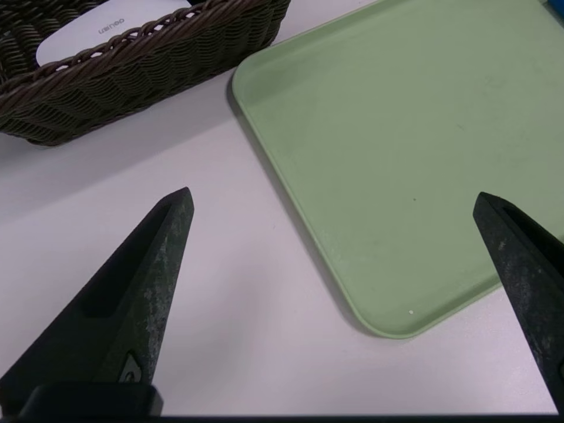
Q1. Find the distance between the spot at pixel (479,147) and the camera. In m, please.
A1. Roughly 0.308 m from the viewpoint.

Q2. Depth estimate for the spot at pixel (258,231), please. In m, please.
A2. The spot at pixel (258,231) sits about 0.302 m away.

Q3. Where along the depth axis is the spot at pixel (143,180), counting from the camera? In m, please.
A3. The depth is 0.325 m.

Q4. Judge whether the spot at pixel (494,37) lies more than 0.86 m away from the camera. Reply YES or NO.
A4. NO

